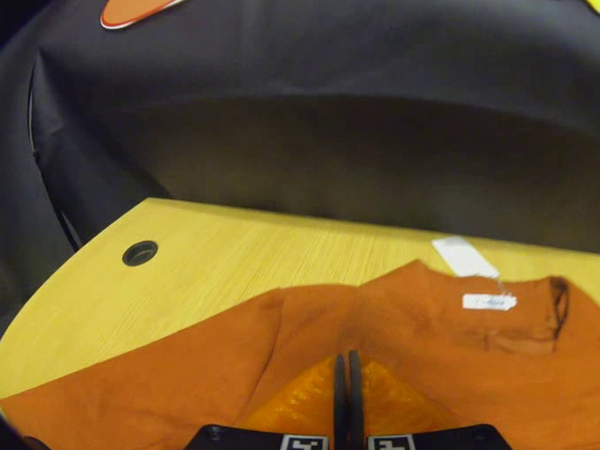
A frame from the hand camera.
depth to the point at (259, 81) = 0.25 meters
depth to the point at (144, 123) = 0.29 meters
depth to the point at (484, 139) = 0.21 meters
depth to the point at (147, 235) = 0.34 meters
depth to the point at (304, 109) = 0.25 meters
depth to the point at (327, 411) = 0.08 meters
